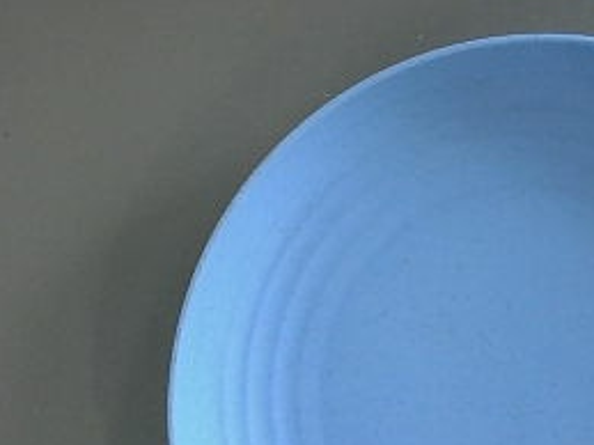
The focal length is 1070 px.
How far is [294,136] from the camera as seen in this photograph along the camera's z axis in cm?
32.0

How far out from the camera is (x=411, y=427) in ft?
1.129

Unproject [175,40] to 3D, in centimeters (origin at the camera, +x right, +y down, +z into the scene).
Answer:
(-4.0, -6.0, 34.6)

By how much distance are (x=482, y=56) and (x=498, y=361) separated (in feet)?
0.320

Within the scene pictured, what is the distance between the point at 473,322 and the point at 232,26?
12.3 centimetres

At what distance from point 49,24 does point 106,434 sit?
13.4 centimetres

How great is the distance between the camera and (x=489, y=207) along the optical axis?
34.2 cm

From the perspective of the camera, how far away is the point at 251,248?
0.329 meters

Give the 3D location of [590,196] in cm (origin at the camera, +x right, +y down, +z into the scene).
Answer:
(9.4, -0.9, 34.1)

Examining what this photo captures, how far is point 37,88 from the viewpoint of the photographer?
1.137 ft

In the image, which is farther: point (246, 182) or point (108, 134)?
point (108, 134)

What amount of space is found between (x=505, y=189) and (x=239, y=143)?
87 mm

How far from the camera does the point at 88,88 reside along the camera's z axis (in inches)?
13.64

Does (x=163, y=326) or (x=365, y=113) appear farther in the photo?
(x=163, y=326)

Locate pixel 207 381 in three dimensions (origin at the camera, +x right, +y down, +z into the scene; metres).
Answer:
(-0.027, 0.049, 0.332)

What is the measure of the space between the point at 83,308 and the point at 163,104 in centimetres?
7.1

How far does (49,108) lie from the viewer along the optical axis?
34.7 centimetres

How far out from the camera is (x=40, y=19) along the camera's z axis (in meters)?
0.346

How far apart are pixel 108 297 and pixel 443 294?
10.8 centimetres

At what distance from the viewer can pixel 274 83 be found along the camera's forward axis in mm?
346
